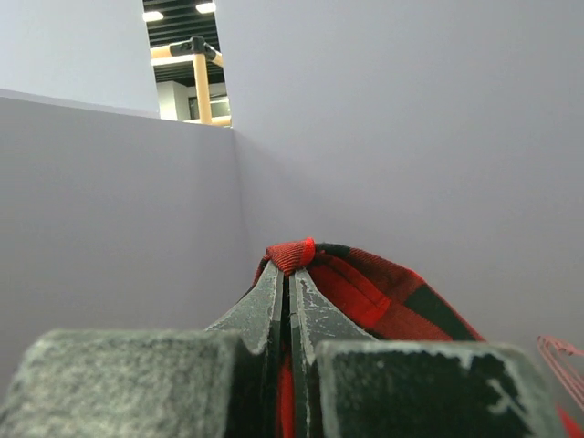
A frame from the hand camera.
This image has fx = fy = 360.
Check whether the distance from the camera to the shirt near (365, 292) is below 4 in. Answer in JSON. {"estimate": false}
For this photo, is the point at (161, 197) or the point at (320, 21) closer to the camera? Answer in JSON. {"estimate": "point at (161, 197)"}
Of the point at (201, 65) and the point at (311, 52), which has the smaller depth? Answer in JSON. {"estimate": "point at (311, 52)"}
